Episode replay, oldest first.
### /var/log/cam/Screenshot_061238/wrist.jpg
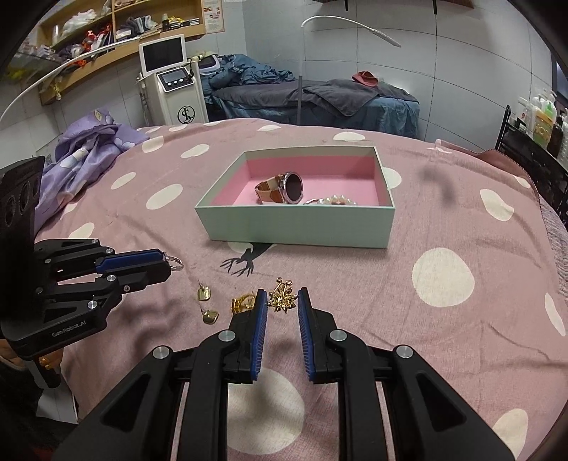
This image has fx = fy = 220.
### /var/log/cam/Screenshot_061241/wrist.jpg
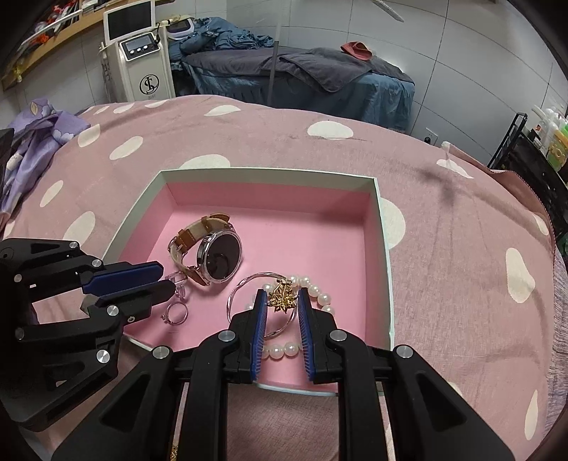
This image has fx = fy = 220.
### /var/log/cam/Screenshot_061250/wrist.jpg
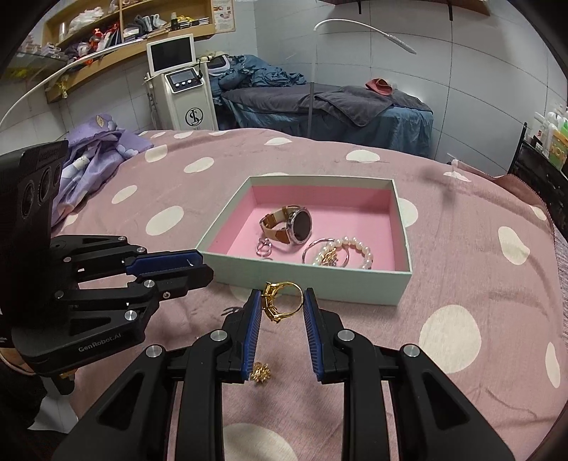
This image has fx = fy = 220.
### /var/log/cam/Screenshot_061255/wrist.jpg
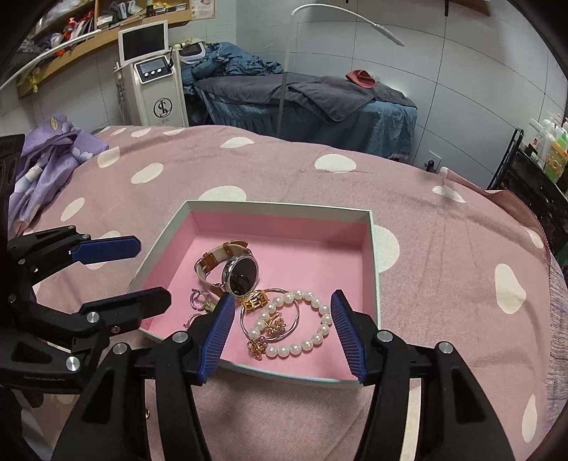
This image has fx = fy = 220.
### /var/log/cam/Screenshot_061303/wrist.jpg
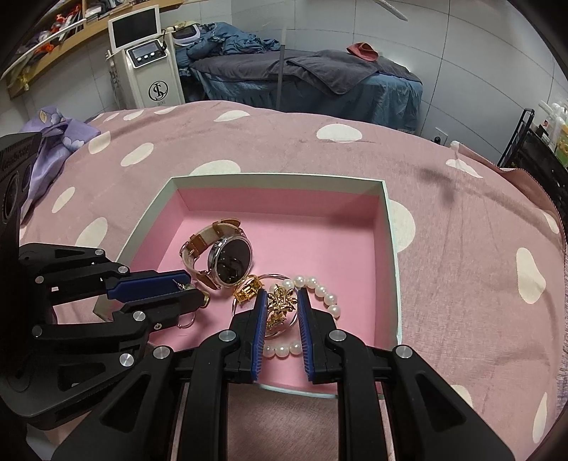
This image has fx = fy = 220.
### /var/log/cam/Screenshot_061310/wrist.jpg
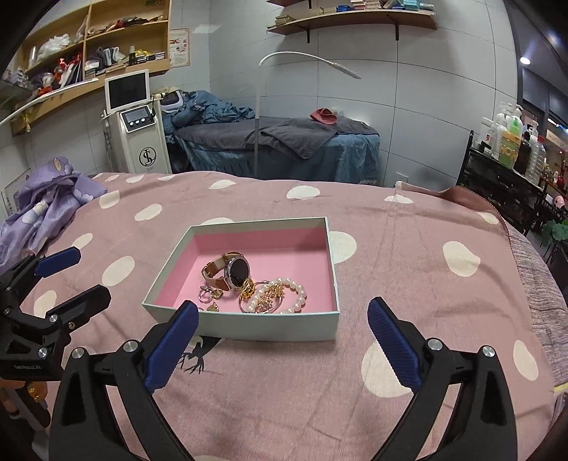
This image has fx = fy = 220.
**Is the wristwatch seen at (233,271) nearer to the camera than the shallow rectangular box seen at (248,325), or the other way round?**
The shallow rectangular box is closer.

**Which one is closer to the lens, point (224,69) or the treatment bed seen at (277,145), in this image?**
Should be the treatment bed seen at (277,145).

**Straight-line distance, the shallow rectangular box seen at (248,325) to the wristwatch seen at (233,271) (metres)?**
That's roughly 0.081 metres.

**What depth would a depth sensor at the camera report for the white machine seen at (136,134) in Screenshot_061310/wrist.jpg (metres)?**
Close to 1.078 metres.

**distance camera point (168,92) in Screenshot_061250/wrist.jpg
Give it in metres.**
I'd say 1.014 metres.

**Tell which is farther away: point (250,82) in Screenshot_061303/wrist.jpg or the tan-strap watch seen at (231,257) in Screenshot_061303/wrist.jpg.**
Point (250,82) in Screenshot_061303/wrist.jpg is further.

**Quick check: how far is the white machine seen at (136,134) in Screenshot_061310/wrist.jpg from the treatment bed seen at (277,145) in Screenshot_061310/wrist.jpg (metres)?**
Around 1.020 metres.

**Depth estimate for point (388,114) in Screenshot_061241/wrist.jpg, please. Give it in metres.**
Somewhere near 0.689 metres.

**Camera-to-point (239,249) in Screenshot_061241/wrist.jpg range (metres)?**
The depth is 0.166 metres.

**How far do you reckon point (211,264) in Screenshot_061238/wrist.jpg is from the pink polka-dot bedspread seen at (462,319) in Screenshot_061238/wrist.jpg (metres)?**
Roughly 0.243 metres in a straight line.

